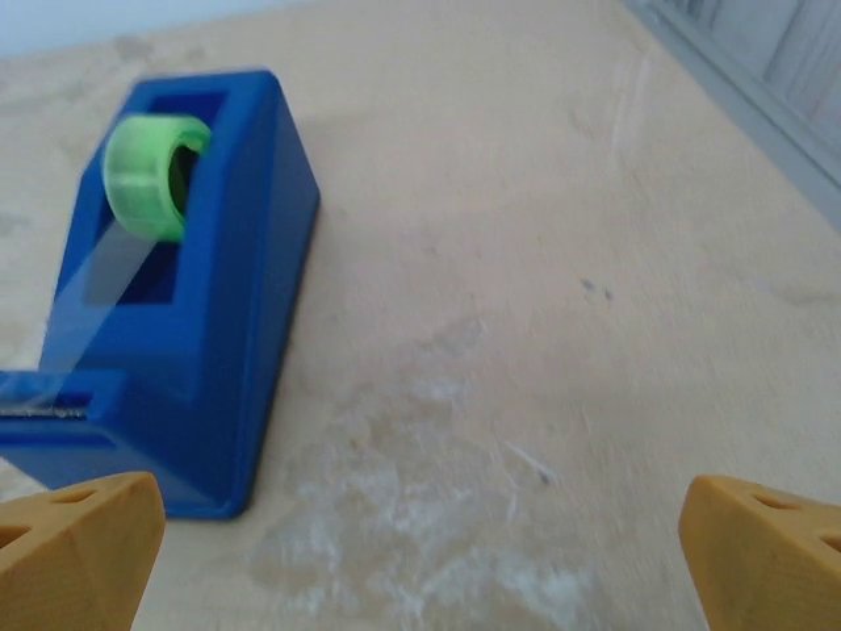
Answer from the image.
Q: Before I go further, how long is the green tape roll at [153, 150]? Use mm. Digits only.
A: 38
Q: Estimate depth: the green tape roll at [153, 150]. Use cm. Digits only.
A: 15.5
